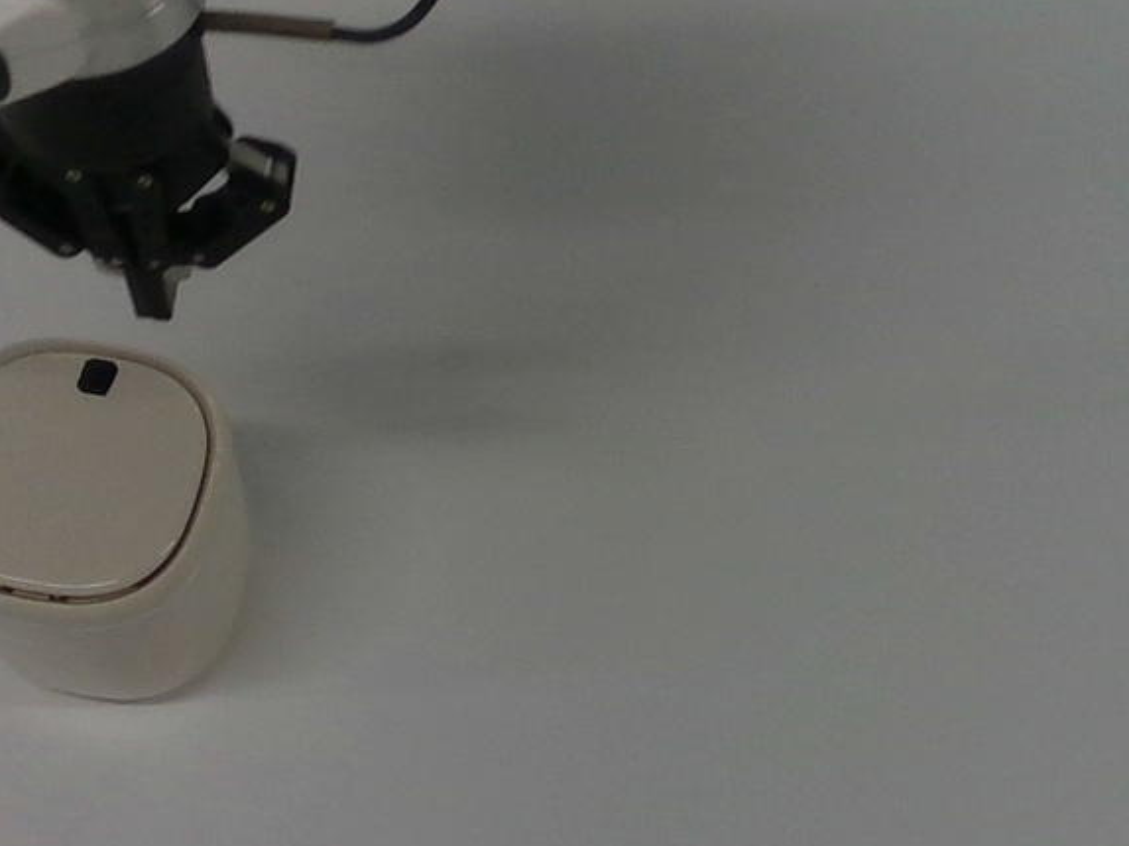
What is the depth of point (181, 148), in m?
0.62
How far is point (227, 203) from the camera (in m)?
0.65
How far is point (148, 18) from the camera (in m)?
0.54
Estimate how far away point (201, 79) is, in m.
0.60
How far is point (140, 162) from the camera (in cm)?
59.8
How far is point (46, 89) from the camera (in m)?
0.56
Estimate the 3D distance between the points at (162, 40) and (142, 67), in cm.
2.0
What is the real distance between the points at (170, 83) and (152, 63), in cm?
1.2
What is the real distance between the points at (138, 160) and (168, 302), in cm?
12.7
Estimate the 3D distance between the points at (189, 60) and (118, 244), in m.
0.11
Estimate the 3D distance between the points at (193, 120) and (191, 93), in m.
0.01
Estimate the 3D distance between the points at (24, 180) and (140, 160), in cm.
9.0
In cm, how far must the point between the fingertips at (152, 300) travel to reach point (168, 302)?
1.5
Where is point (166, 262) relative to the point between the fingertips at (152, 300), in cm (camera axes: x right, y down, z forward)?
1.5, -1.0, -4.6
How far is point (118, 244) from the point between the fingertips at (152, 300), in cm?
5.5
